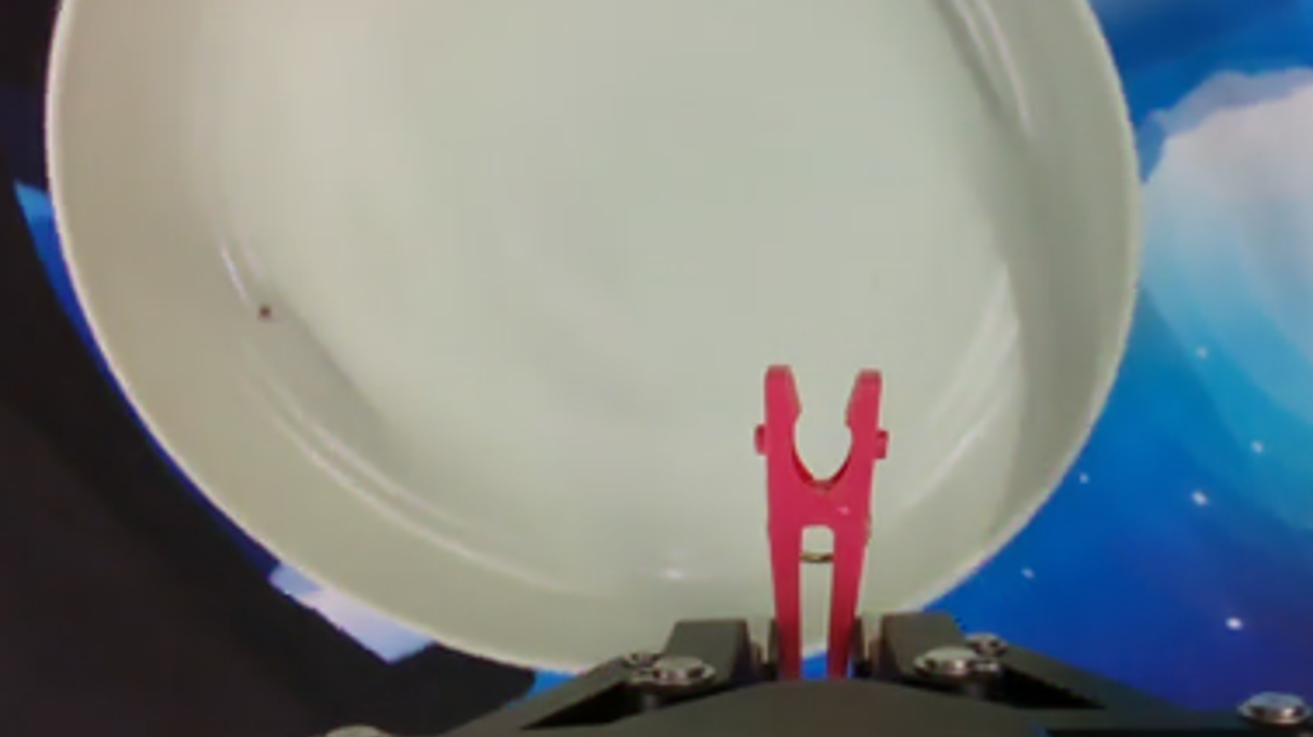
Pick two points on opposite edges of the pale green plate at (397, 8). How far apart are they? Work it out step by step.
Physical span ~ 19.6 cm
Opposite edges: (65, 246), (1108, 59)
Span in the image = sqrt((1108 - 65)**2 + (246 - 59)**2) = 1060 px
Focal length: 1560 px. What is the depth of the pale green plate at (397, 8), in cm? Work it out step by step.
Depth = focal length * physical span / span in the image = 1560 * 19.6 / 1060 = 28.8 cm
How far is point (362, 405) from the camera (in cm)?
33.3
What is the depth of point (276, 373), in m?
0.327
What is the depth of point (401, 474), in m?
0.336
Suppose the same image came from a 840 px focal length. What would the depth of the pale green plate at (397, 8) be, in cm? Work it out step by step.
Depth = focal length * physical span / span in the image = 840 * 19.6 / 1060 = 15.5 cm
